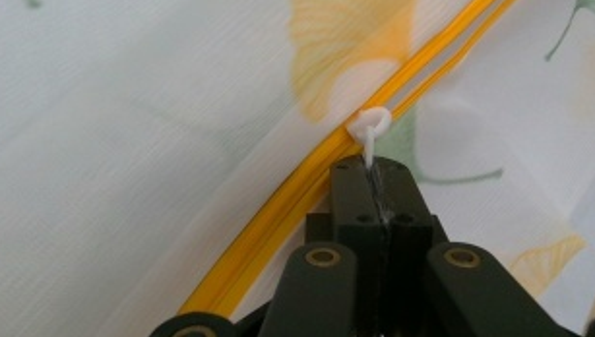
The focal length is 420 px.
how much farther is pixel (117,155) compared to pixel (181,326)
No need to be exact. about 0.05 meters
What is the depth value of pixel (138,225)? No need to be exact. about 0.11 meters
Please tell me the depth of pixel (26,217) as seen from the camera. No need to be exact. about 0.10 meters
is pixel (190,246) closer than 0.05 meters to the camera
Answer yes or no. no
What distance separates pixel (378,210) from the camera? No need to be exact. about 0.09 meters
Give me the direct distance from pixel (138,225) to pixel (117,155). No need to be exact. about 0.02 meters
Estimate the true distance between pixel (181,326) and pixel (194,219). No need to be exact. about 0.04 meters
